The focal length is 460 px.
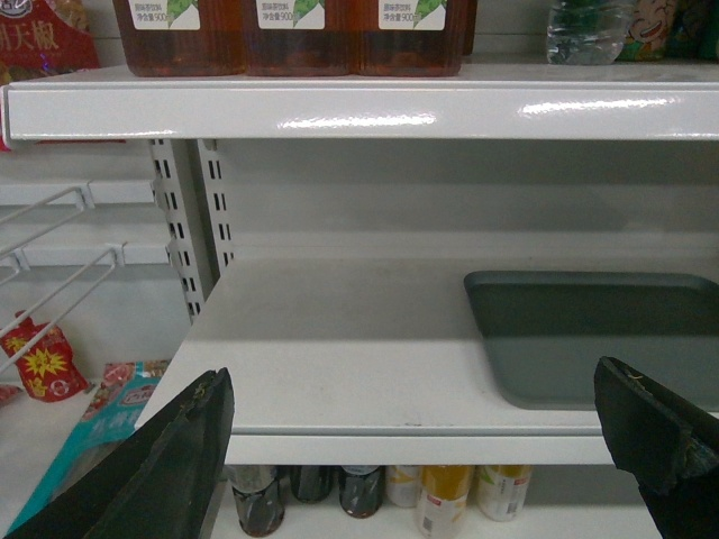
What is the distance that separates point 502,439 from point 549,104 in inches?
11.22

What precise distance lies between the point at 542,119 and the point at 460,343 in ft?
1.023

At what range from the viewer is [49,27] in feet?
1.554

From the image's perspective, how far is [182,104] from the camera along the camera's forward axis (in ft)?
0.805

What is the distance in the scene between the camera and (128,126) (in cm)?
24.7

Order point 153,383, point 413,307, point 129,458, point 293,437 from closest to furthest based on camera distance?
point 129,458 → point 293,437 → point 413,307 → point 153,383

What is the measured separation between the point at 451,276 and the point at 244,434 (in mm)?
367

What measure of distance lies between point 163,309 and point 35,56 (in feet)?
1.266

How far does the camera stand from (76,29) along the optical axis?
0.474 m

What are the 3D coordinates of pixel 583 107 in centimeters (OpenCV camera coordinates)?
(11.7, -9.4, 24.8)

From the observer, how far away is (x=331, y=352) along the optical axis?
505mm

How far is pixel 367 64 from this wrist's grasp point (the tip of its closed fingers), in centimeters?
25.1

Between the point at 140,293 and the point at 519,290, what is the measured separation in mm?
580

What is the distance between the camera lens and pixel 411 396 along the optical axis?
1.443ft

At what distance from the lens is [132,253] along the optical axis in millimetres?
667

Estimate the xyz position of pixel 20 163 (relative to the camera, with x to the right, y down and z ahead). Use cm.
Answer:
(-46.3, -15.0, 58.9)

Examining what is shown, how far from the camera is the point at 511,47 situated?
54.6cm

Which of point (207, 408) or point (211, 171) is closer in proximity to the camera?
point (207, 408)

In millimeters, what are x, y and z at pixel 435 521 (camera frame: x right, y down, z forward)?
(82, 317, 578)

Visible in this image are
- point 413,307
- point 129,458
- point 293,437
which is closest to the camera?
point 129,458

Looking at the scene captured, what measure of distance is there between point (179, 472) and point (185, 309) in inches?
28.27

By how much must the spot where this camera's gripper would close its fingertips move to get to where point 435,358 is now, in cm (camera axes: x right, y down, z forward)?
(6.1, 6.6, 39.0)

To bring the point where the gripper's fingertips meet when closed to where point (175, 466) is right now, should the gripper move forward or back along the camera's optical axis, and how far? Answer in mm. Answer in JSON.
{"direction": "back", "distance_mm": 24}

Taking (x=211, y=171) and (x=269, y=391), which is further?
(x=211, y=171)

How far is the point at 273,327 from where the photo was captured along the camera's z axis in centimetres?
54.6

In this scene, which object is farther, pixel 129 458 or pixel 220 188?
pixel 220 188

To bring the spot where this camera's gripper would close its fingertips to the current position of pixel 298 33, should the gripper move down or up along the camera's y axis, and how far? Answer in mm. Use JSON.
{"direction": "up", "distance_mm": 168}
